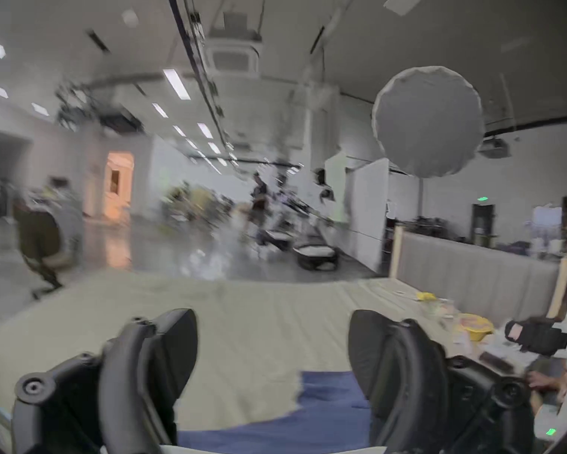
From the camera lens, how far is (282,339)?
695mm

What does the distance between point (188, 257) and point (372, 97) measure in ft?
24.785

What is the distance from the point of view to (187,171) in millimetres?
6804

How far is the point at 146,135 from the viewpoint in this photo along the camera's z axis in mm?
5906

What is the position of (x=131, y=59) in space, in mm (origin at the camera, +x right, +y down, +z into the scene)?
(-4586, -5046, 3963)

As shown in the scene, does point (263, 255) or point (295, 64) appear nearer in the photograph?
point (263, 255)

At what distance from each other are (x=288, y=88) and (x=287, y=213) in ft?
15.711

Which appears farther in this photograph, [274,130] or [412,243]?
[274,130]

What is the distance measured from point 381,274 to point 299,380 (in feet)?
9.850

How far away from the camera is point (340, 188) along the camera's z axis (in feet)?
13.998

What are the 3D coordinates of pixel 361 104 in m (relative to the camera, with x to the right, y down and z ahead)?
(2.992, -4.580, 6.867)

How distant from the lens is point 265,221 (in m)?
4.673

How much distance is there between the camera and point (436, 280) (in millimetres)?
1032

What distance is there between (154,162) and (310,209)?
6039 mm

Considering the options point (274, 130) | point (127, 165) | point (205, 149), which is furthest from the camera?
point (274, 130)

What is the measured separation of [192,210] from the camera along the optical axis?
6.365 metres

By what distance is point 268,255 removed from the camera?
369.2cm

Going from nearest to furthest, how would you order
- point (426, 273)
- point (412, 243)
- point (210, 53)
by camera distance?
1. point (426, 273)
2. point (412, 243)
3. point (210, 53)

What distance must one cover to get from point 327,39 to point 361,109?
4.475m

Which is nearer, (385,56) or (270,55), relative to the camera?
(385,56)

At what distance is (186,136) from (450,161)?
7881 mm

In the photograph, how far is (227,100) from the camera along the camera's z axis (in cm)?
709.4

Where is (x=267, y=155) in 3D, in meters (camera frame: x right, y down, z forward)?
(-0.645, -2.882, 8.263)
